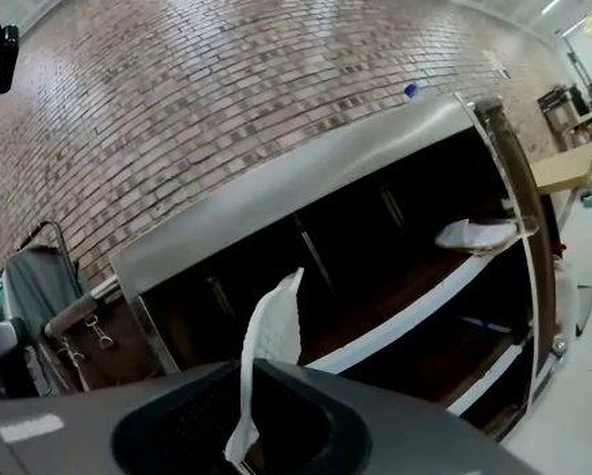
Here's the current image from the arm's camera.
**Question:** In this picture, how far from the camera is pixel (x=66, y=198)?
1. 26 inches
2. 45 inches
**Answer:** 1. 26 inches

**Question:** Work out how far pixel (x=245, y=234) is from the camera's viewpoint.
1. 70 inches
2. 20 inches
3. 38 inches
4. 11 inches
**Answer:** 4. 11 inches

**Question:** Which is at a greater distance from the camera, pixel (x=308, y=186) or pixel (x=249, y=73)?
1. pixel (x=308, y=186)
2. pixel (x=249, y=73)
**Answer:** 2. pixel (x=249, y=73)

